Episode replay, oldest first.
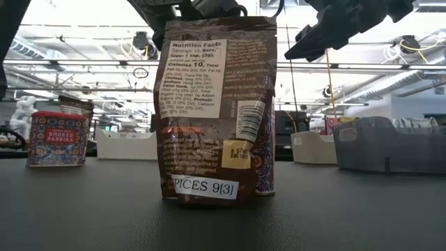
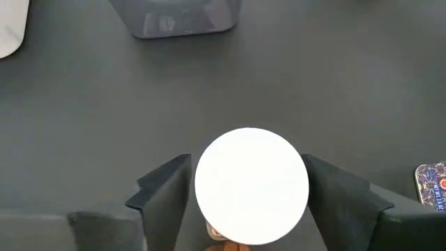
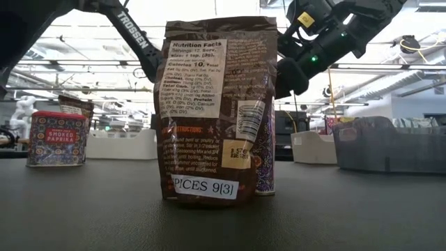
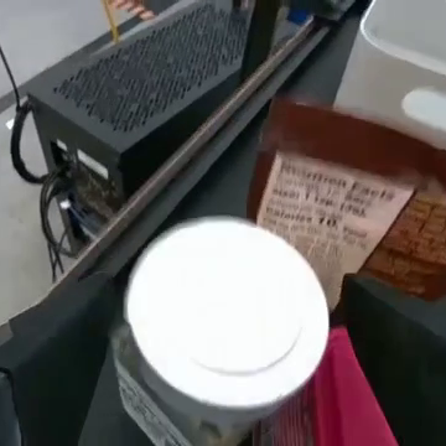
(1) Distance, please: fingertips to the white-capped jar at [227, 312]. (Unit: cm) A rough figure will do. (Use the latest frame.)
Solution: 2
